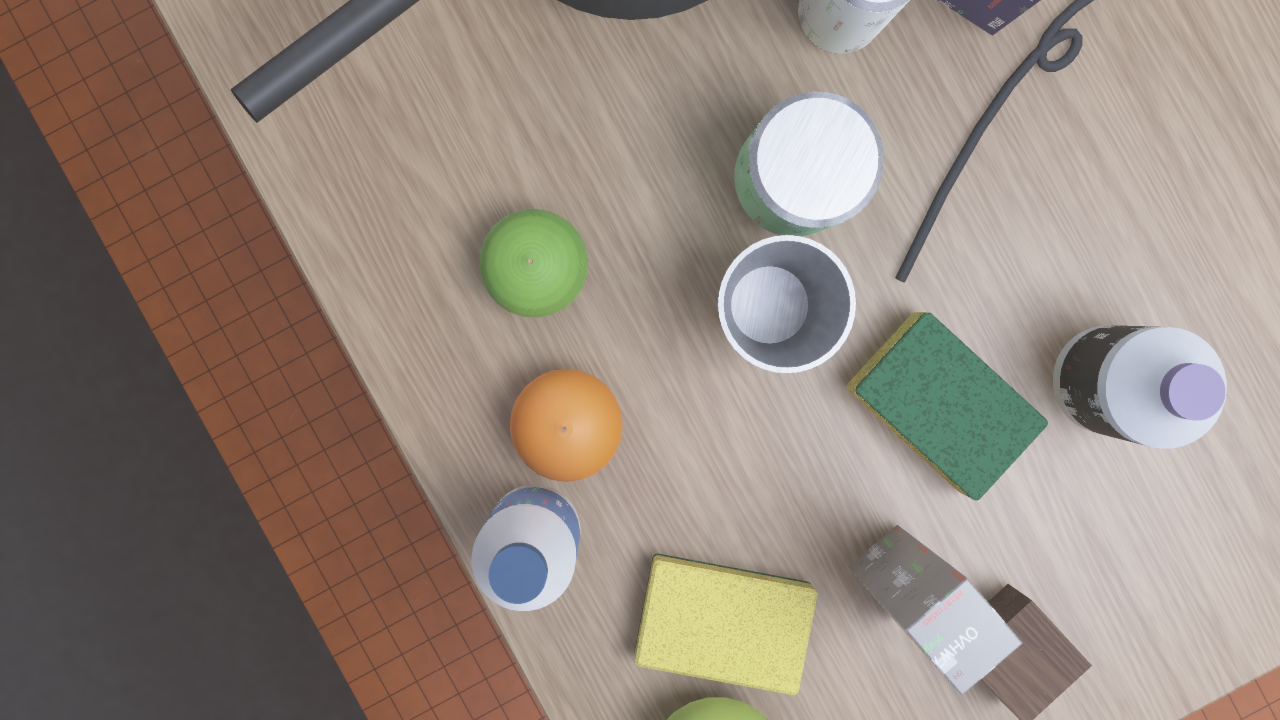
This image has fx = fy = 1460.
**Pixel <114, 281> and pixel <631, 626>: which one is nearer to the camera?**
pixel <631, 626>

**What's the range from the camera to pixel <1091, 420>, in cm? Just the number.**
86.1

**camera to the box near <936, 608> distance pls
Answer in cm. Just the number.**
73.1

